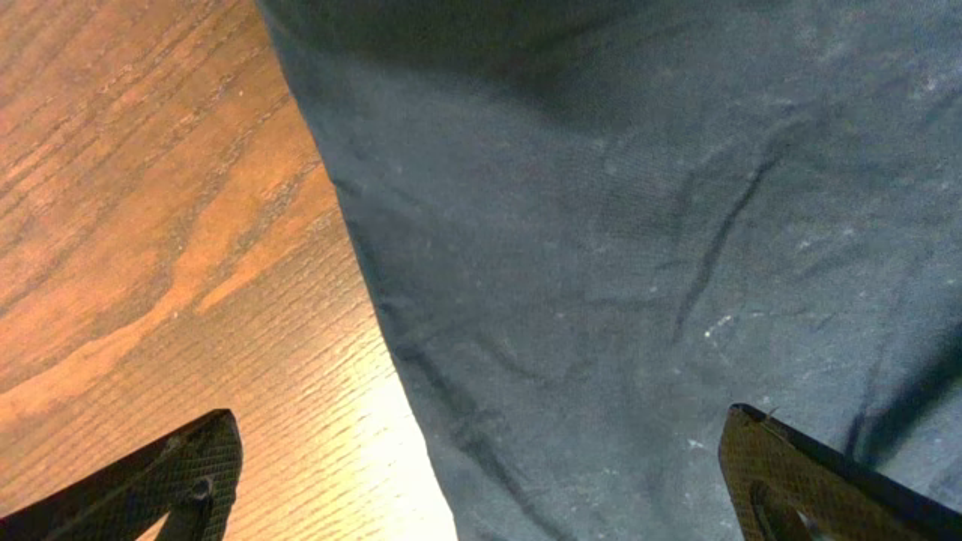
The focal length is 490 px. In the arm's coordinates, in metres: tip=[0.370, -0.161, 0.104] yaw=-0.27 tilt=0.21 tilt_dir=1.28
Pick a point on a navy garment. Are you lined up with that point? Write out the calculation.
Navy garment: pixel (647, 178)
Going straight down, the gripper lands at: (476, 296)
Gap right in the image ~ 0.059 m
Gap up in the image ~ 0.050 m
Image right, in the arm's axes = (cos(yaw), sin(yaw)) = (cos(-0.27), sin(-0.27)) = (0.964, -0.267)
Image up, in the arm's axes = (-sin(yaw), cos(yaw)) = (0.267, 0.964)
Move = gap right * image right + gap up * image up = 0.059 * (0.964, -0.267) + 0.050 * (0.267, 0.964) = (0.070, 0.032) m
New position = tip + move = (0.370, -0.161) + (0.070, 0.032) = (0.440, -0.129) m
Distance to move = sqrt(0.070**2 + 0.032**2) = 0.077 m
Lined up (within 0.02 m)? 0.077 >= 0.02, so no
